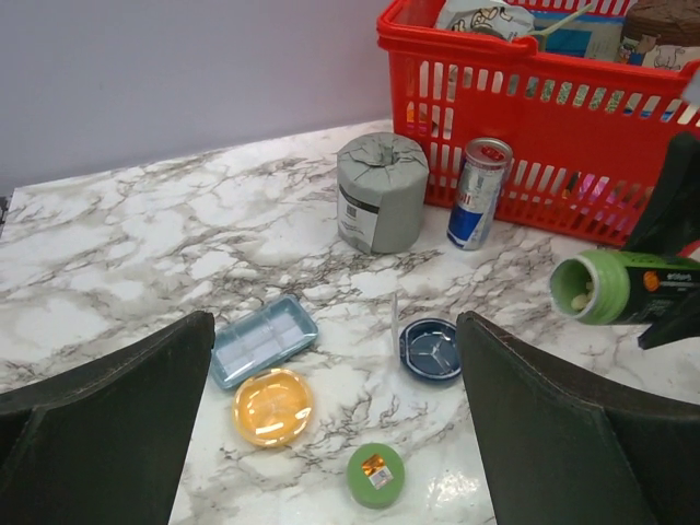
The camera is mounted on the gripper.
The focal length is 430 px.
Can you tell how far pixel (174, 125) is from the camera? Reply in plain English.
I'd estimate 665 mm.

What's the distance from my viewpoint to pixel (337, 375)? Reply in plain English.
440 mm from the camera.

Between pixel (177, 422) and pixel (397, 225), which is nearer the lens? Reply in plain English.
The closer one is pixel (177, 422).

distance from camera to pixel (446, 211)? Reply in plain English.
601 mm from the camera.

